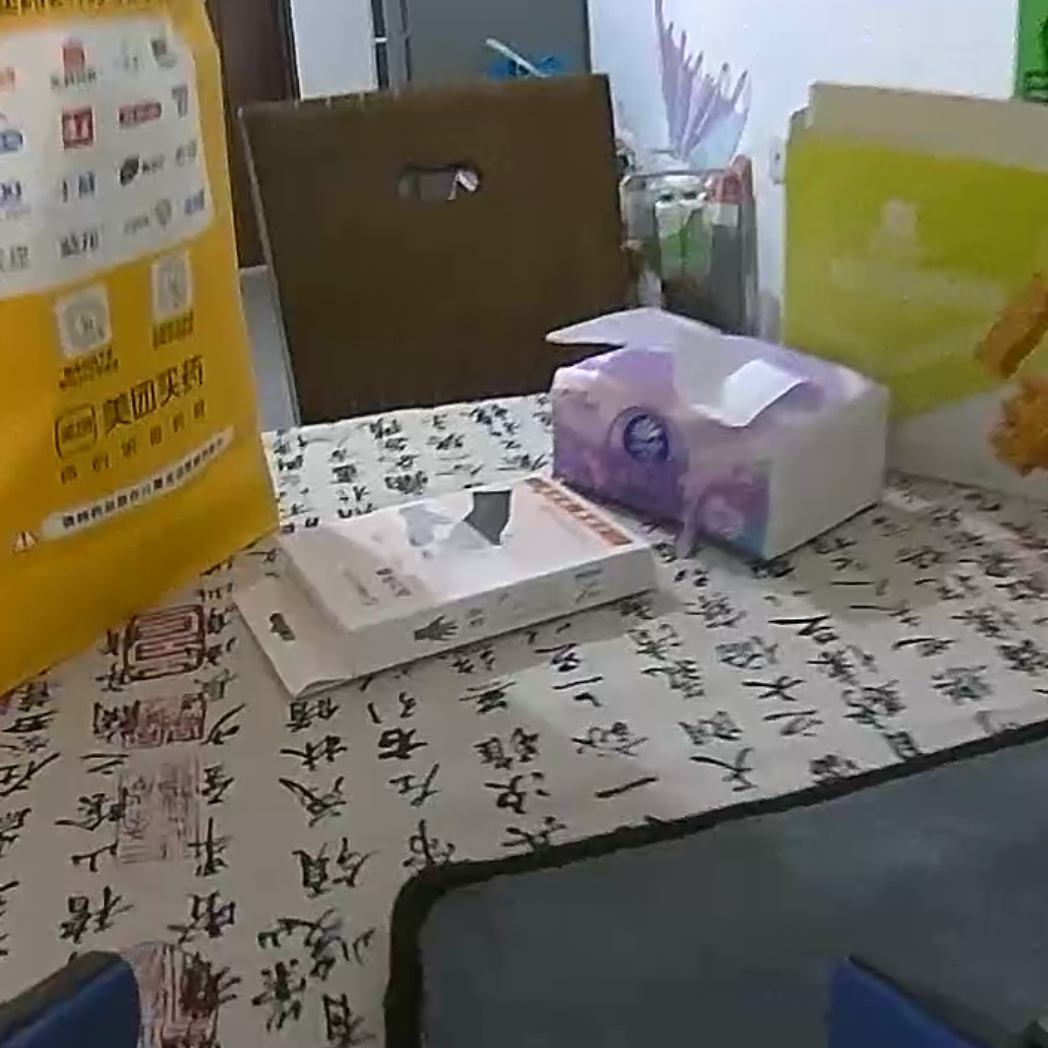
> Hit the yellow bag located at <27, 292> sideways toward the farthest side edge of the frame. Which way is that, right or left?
right
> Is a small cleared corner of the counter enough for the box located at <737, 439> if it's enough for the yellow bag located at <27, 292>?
yes
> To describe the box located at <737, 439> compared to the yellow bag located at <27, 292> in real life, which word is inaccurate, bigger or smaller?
bigger
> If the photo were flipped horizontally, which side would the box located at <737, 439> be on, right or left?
left
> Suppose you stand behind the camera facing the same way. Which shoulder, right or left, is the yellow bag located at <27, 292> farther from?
right
